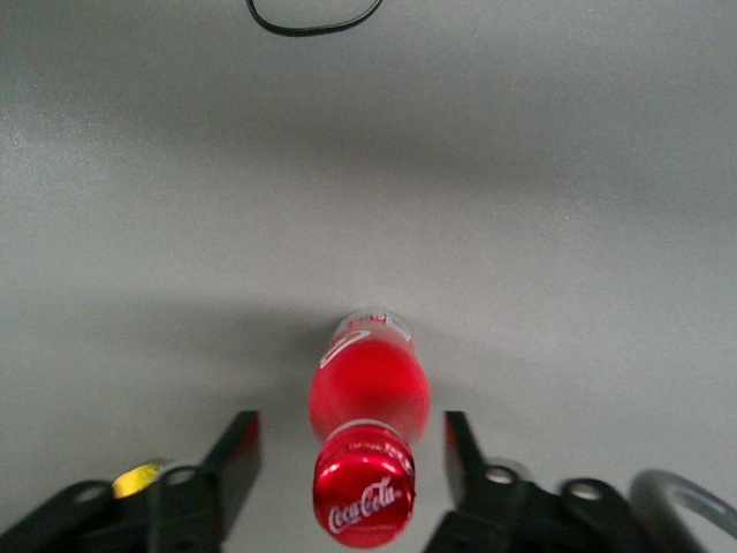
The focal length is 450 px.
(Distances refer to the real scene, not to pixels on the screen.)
**Please compute the straight-line distance between the spot at pixel (220,153) and the spot at pixel (152,198). A rough figure will do. Write numbers in words.**
five centimetres

**What's the camera's distance to the spot at pixel (378,312)? A rough figure will do. Write numbers in words.**
twenty-eight centimetres

**Find the depth of the spot at pixel (78,521). A rough figure will do. Write numbers in words.**
nine centimetres

**From the viewpoint of this shot, is the spot at pixel (123,343) under 60 centimetres away? Yes or no?**
yes

**How far off is the spot at pixel (176,221) from whoever took this picture? A rough figure will do. Write numbers in words.**
twenty-eight centimetres

**Give the depth of the spot at pixel (220,153) relative to the camera. A rough figure will do. Write numbers in words.**
twenty-eight centimetres

